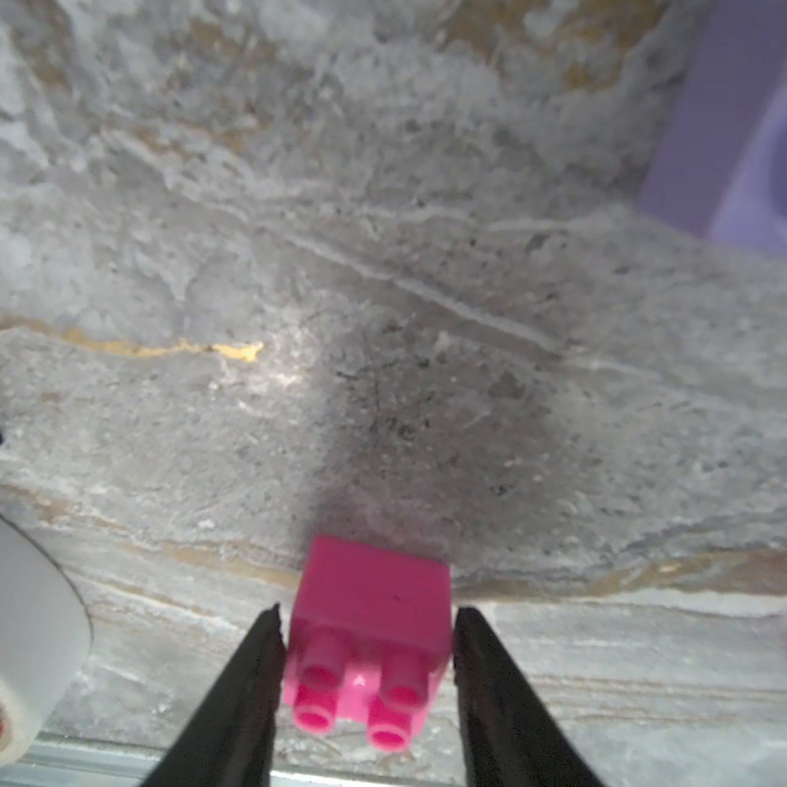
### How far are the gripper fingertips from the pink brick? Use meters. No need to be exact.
0.01

